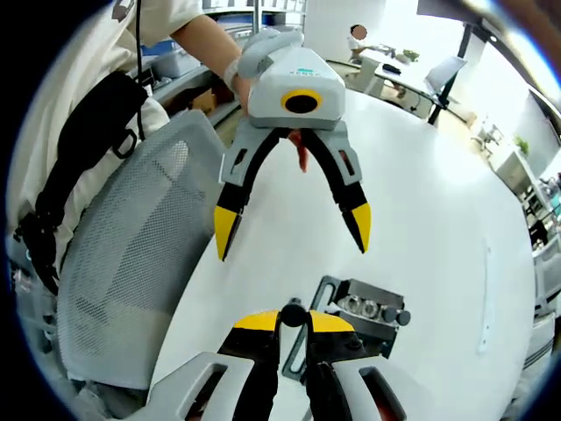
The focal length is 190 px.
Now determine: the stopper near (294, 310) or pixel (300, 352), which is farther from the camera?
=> pixel (300, 352)
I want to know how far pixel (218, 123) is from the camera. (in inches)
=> 65.5
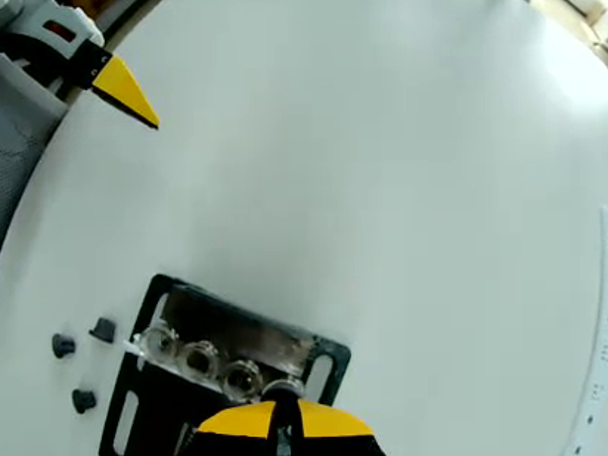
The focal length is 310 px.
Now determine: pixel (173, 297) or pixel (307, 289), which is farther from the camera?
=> pixel (307, 289)
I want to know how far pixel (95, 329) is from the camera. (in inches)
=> 6.7
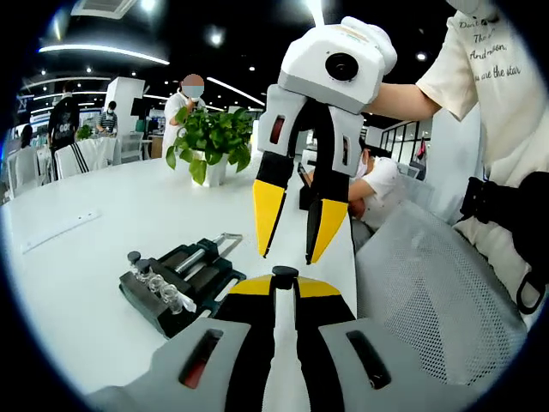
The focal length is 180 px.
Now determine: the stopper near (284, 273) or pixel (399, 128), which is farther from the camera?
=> pixel (399, 128)
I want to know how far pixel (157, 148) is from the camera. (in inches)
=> 123.5
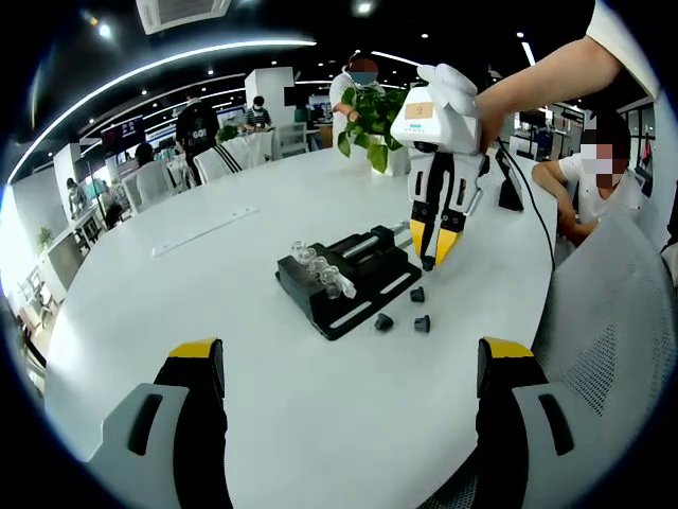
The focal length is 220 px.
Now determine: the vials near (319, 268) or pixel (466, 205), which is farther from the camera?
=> vials near (319, 268)
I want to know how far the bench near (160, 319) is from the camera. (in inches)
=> 9.2
